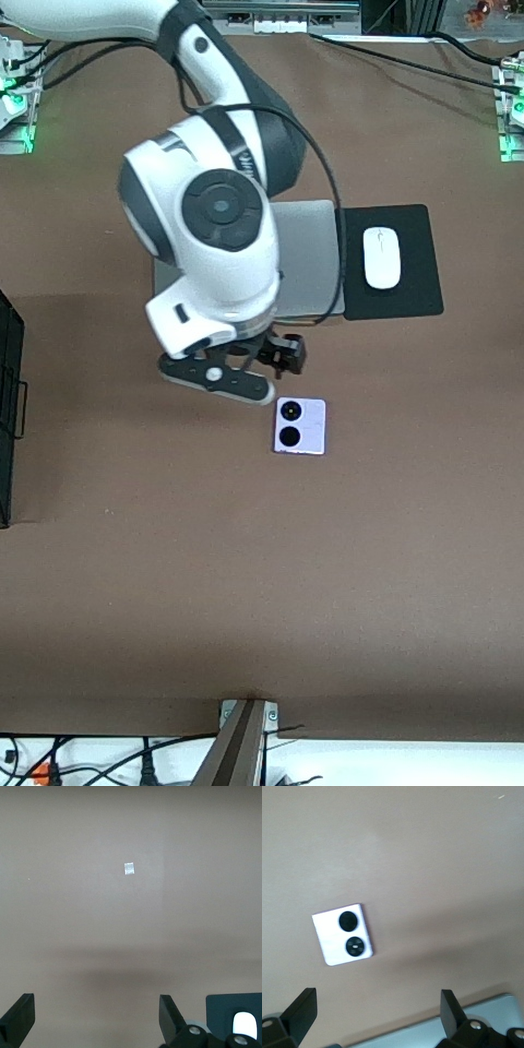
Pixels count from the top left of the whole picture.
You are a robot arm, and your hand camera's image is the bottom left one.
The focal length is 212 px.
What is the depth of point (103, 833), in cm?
55.8
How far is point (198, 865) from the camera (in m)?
0.551
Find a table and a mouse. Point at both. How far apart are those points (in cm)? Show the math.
Table: pixel (96, 1010), depth ~ 60.2 cm
Mouse: pixel (243, 1026), depth ~ 55.7 cm
Gap across the image ~ 39.4 cm
Depth gap = 60.2 - 55.7 = 4.5 cm
Distance = sqrt(gap across the image**2 + depth gap**2) = sqrt(39.4**2 + 4.5**2) = 39.7 cm
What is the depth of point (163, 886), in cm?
56.1
